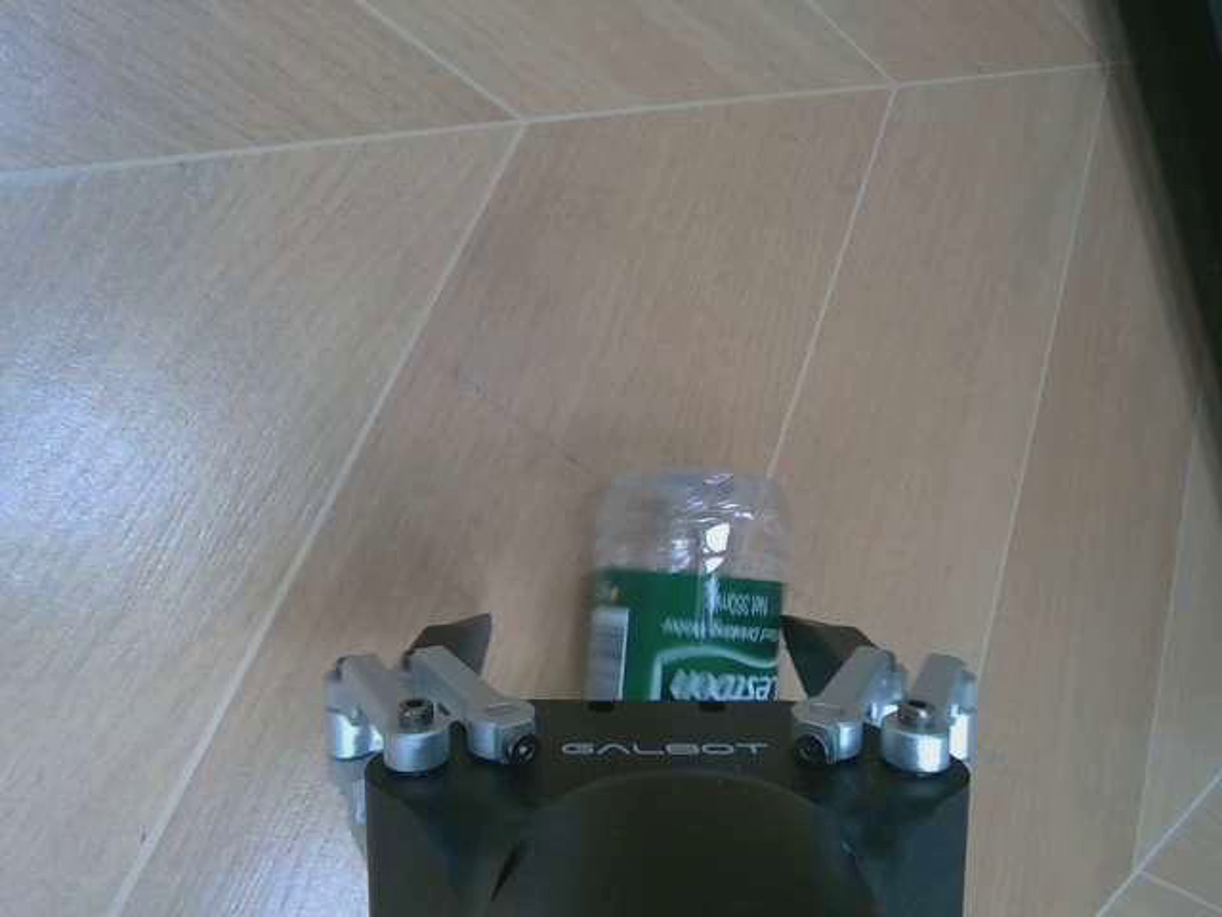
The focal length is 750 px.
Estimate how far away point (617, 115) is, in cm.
27.6
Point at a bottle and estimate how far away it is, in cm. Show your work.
Location: (688, 554)
Endpoints: (590, 581), (786, 595)
Apparent size = sqrt((786 - 590)^2 + (595 - 581)^2) = 196 px
Physical size ≈ 6.0 cm
Distance = focal length * physical size / apparent size = 750 * 6.0 / 196 = 23.0 cm
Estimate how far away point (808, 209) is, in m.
0.32
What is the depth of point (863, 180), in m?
0.33
